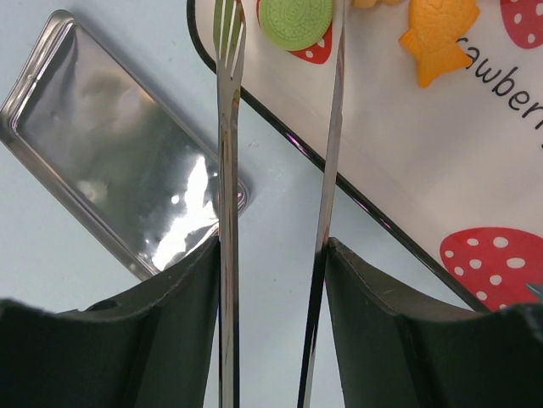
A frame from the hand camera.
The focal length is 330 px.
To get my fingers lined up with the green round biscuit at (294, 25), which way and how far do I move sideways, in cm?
right by 1.3
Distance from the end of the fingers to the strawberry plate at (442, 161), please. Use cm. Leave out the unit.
12.6
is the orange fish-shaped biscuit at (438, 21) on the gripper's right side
yep
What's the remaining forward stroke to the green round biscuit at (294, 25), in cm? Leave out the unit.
13.0
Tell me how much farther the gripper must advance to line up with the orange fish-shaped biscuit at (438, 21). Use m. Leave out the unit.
0.106
